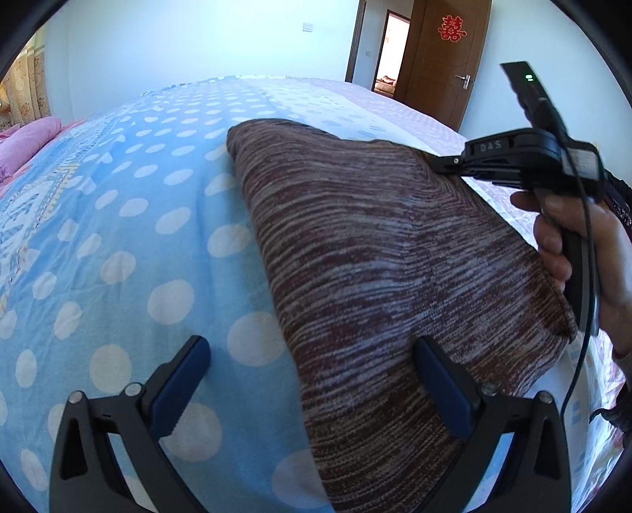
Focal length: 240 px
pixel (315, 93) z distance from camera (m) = 0.567
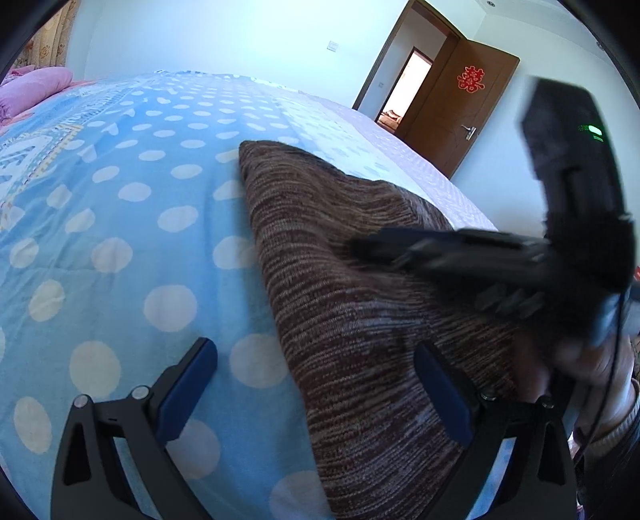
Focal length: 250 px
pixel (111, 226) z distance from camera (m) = 0.131
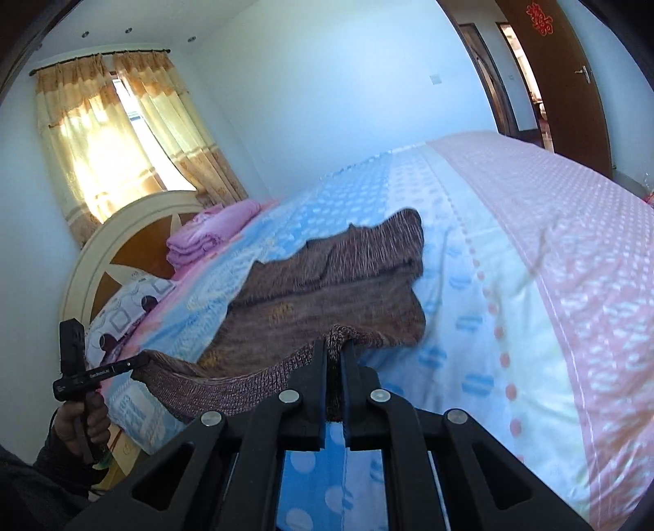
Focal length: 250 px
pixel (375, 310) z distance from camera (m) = 0.322
